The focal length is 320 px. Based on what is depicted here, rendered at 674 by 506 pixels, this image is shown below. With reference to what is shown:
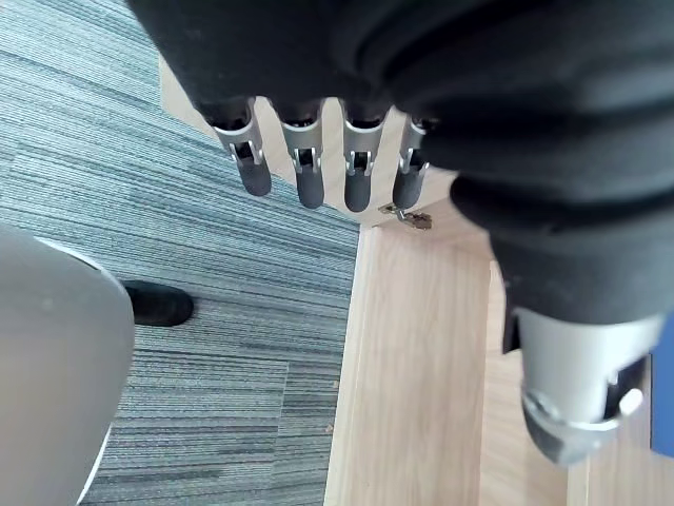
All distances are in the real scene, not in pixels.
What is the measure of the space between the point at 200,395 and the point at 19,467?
0.442m

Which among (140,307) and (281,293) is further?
(281,293)

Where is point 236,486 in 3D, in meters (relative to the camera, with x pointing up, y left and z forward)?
(-0.384, 0.189, 0.547)

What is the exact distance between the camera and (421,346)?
68.2cm

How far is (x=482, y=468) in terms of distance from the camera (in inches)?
27.83

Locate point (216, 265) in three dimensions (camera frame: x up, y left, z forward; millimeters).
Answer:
(-7, 233, 572)

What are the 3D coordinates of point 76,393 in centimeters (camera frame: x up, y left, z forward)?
(-6.9, 14.1, 16.6)

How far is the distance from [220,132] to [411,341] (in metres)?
0.622

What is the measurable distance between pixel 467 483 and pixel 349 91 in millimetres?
863

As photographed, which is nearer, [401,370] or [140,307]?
[140,307]

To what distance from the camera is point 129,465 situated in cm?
48.1

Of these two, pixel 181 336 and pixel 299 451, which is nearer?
pixel 181 336

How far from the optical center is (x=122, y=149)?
0.526 meters

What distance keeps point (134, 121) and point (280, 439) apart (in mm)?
610

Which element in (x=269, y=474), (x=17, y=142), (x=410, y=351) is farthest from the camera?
(x=410, y=351)

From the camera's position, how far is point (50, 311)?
16.5cm

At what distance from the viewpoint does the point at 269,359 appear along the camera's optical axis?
59.7 cm

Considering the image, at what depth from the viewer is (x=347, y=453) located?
60.1cm

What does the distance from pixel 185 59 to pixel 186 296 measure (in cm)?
54.4

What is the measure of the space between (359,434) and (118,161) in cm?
62.9

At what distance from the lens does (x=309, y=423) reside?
62.1cm

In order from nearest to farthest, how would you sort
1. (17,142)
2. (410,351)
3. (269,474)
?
(17,142) → (269,474) → (410,351)

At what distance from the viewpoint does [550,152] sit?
39 mm
